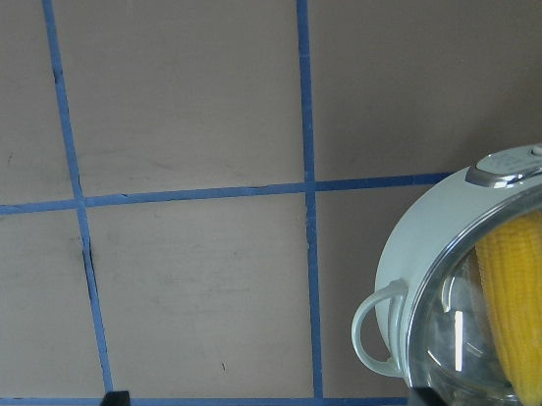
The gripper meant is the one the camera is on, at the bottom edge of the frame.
**Question:** how far r the fingers from the corn
(Unit: m) Digits only.
**Answer:** 0.280

